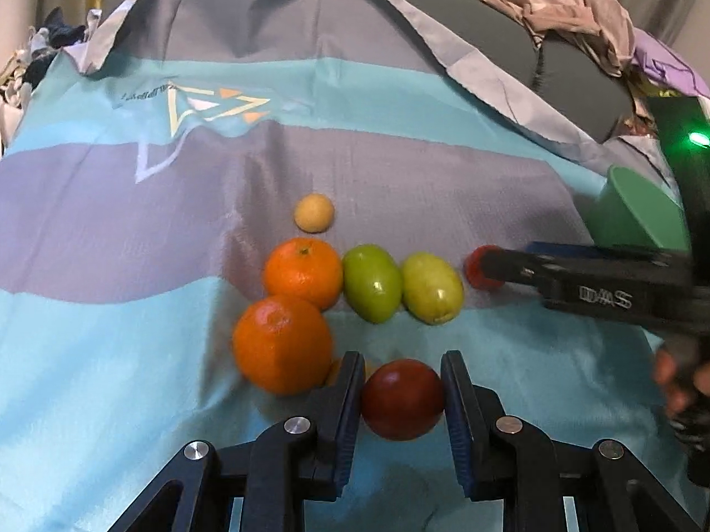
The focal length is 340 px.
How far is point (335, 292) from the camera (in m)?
0.17
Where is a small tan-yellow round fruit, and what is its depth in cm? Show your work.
Pixel: (313, 214)
Opposite edges: (293, 213), (334, 213)
Size in pixels = 334 - 293 = 41 px
Actual size: about 2.7 cm
Distance = focal length * actual size / size in pixels = 340 * 2.7 / 41 = 22.4 cm
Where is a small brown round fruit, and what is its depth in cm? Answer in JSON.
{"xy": [402, 399], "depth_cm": 10.2}
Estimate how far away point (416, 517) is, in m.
0.12
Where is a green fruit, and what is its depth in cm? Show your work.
Pixel: (372, 276)
Opposite edges: (370, 244), (375, 323)
Size in pixels = sqrt((375 - 370)^2 + (323 - 244)^2) = 79 px
Actual size: about 4.4 cm
Distance = focal length * actual size / size in pixels = 340 * 4.4 / 79 = 18.9 cm
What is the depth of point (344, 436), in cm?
7.8
